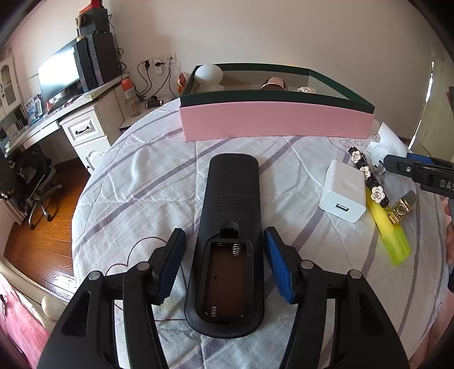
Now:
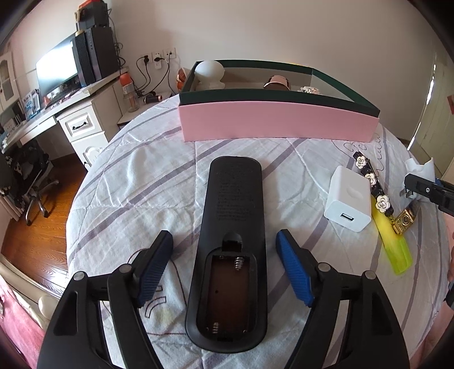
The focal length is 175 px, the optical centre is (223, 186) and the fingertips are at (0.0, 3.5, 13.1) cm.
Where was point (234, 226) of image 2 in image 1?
[232, 216]
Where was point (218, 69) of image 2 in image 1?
[217, 73]
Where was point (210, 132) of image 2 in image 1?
[210, 132]
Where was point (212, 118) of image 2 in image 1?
[211, 119]
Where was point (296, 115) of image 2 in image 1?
[292, 114]
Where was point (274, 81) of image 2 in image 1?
[271, 82]
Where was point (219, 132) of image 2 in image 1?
[219, 132]
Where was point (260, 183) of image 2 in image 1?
[256, 177]
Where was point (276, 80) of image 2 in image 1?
[273, 82]
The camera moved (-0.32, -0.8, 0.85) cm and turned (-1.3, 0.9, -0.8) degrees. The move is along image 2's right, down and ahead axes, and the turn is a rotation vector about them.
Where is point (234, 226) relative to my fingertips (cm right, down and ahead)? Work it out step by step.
In image 1: (232, 216)
Lens distortion: small
Without the rotation = (232, 216) rotated by (1.3, -0.9, 0.8) degrees = (229, 212)
Parallax in y = 212 − 226 = -14 px
Pixels from centre = 212 − 186 = 26 px
Depth = (focal length × move down − pixels from centre × move ahead) ÷ parallax = (175 × (-0.8) − 26 × 0.85) ÷ (-14) = (-140 − 22.1) ÷ (-14) = -162.1 ÷ (-14) = 11.6 cm
Right of the camera = (x − centre x) × depth ÷ focal length = (234 − 223) × 11.6 ÷ 175 = 0.7 cm
Down from the camera = (y − centre y) × depth ÷ focal length = (226 − 186) × 11.6 ÷ 175 = 2.7 cm
From the fingertips = (right, down, depth) − fingertips = (0.7, 2.7, 11.6) − (0.0, 3.5, 13.1) = (0.7, -0.8, -1.5) cm
Between the fingers? maybe
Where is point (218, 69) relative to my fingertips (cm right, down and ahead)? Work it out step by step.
In image 1: (217, 73)
Lens distortion: too large to triangulate
Depth ≈ 23.5 cm
Right of the camera ≈ -0.8 cm
Down from the camera ≈ -18.7 cm
From the fingertips = (right, down, depth) − fingertips = (-0.8, -18.7, 23.5) − (0.0, 3.5, 13.1) = (-0.8, -22.2, 10.4) cm
Between the fingers? no
